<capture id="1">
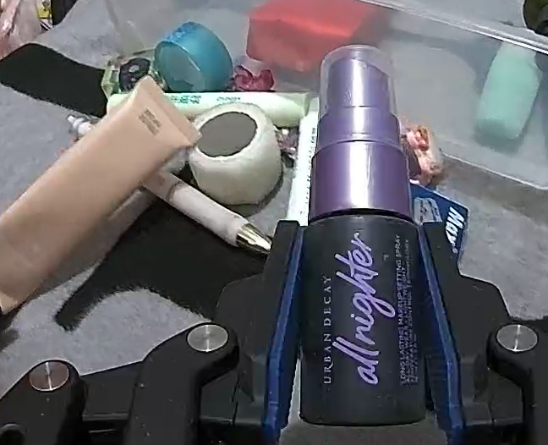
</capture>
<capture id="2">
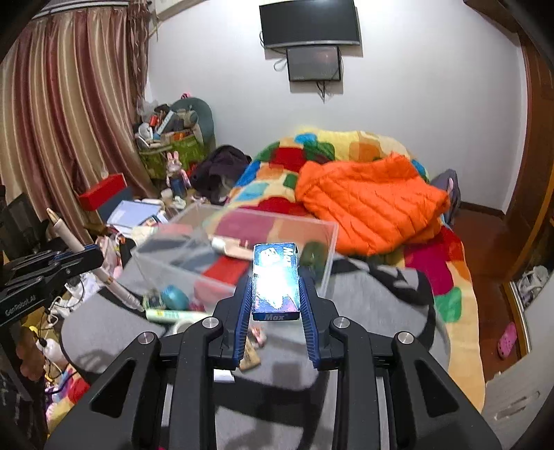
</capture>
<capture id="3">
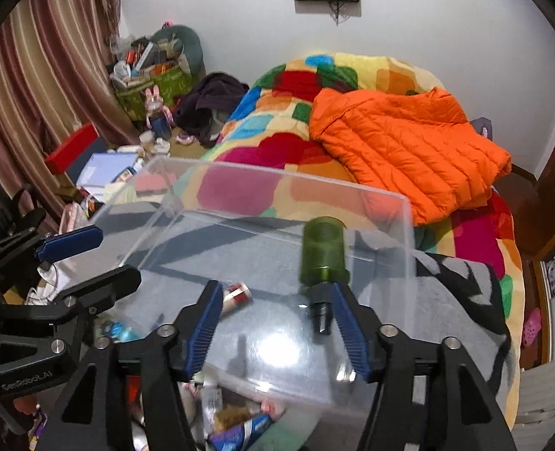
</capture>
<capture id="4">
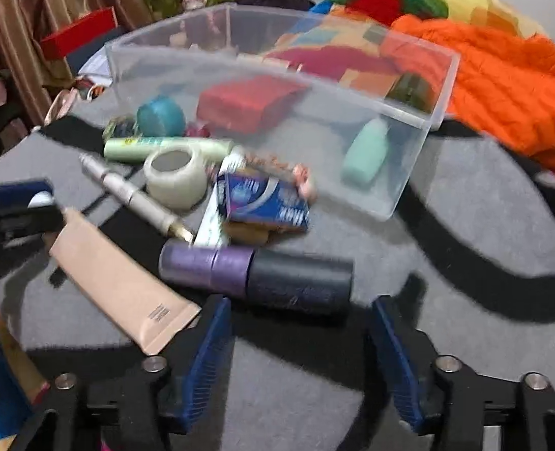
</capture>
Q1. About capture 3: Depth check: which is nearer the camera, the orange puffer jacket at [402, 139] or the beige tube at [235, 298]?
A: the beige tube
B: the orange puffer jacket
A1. A

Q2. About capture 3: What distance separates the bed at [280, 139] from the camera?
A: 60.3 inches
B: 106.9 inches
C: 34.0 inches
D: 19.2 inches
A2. D

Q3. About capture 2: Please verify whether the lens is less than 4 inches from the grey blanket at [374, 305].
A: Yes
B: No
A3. B

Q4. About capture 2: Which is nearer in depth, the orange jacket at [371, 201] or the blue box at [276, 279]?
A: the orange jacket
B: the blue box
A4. B

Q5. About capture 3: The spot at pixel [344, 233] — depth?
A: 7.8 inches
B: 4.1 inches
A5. A

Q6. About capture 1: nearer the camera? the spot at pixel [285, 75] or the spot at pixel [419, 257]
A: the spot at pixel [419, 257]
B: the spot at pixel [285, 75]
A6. A

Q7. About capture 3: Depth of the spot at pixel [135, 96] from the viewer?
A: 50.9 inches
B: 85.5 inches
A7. A

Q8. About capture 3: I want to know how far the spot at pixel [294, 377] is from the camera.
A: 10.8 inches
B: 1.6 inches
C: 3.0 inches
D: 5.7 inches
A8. D

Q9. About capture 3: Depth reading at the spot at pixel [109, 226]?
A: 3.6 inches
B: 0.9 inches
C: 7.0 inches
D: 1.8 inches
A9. C

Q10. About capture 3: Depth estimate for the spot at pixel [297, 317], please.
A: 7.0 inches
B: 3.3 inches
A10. A

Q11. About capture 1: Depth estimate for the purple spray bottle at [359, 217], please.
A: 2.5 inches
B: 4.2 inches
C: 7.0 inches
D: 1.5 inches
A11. B

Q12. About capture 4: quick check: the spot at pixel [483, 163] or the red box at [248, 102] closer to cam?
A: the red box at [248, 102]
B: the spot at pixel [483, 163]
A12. A

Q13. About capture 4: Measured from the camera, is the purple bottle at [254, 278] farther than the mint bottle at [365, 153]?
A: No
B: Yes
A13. A

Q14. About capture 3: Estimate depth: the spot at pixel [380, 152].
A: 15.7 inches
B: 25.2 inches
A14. A

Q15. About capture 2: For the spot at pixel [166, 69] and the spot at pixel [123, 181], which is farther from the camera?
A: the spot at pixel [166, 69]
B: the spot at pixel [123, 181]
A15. A

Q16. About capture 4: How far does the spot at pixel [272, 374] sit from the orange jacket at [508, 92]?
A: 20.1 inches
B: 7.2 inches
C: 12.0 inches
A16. A

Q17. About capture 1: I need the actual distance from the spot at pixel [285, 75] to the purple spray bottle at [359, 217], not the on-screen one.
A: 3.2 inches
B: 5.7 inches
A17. B

